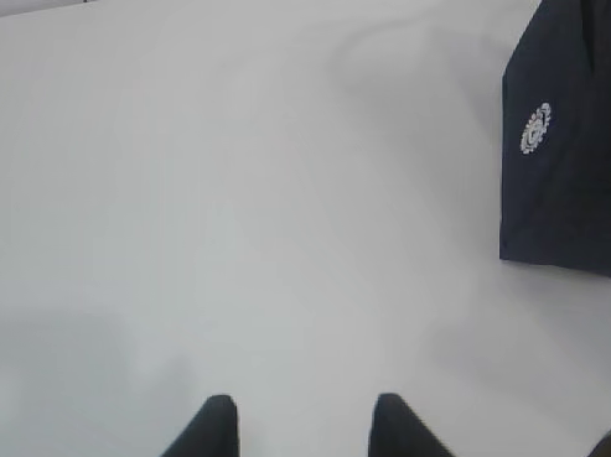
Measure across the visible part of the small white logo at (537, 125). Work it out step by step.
Actual size ≈ 3.6 cm
Edges: (523, 154), (548, 103)
Apparent size = √((548 − 523)² + (154 − 103)²) = 57 px
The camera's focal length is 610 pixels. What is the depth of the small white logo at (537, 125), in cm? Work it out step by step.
Distance = focal length × actual size / apparent size = 610 × 3.6 / 57 = 38.5 cm
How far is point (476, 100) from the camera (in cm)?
54.0
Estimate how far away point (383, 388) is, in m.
0.37
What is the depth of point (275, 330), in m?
0.40
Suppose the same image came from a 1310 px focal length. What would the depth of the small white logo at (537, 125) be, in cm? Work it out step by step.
Distance = focal length × actual size / apparent size = 1310 × 3.6 / 57 = 82.7 cm
